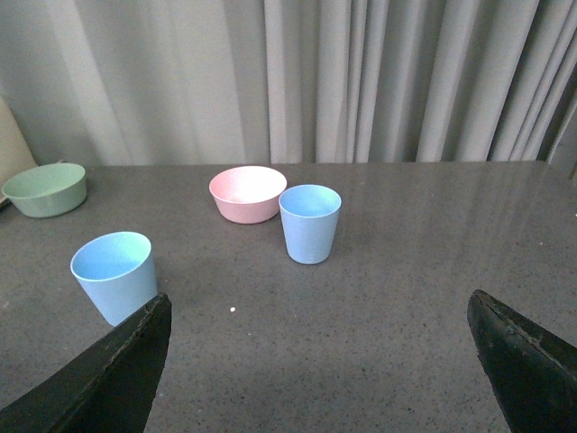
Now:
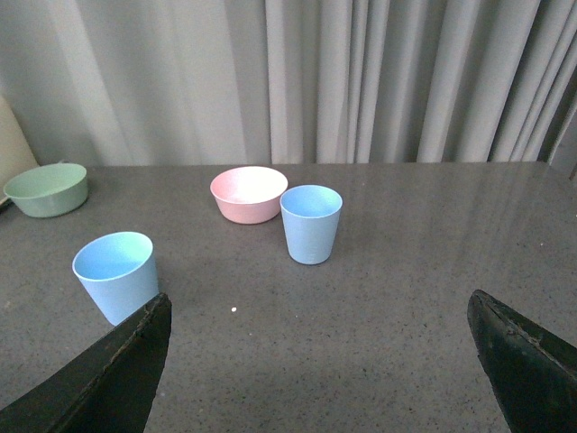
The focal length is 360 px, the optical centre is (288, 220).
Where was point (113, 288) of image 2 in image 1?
[111, 288]
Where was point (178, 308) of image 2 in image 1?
[177, 308]
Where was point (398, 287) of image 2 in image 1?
[397, 286]
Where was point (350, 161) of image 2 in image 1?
[349, 161]
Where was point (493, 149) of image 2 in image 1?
[493, 148]
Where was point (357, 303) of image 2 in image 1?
[356, 303]
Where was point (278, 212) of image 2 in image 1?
[277, 212]
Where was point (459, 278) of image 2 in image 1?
[458, 277]
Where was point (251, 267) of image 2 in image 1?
[250, 267]
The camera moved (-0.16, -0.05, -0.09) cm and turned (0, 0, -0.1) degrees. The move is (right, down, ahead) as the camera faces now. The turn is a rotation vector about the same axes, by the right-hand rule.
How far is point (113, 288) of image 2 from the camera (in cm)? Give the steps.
Match in image 1: (111, 288)
Lens distortion: small
Without the rotation = (111, 288) rotated by (0, 0, 0.1) degrees = (111, 288)
Parallax in x = 111 - 113 = -2 px, too small to triangulate
Estimated depth ≈ 34.4 cm
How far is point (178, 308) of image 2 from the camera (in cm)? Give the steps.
Match in image 1: (177, 308)
Lens distortion: small
Without the rotation = (177, 308) rotated by (0, 0, 0.1) degrees = (177, 308)
Parallax in x = 177 - 178 = -1 px, too small to triangulate
Estimated depth ≈ 40.4 cm
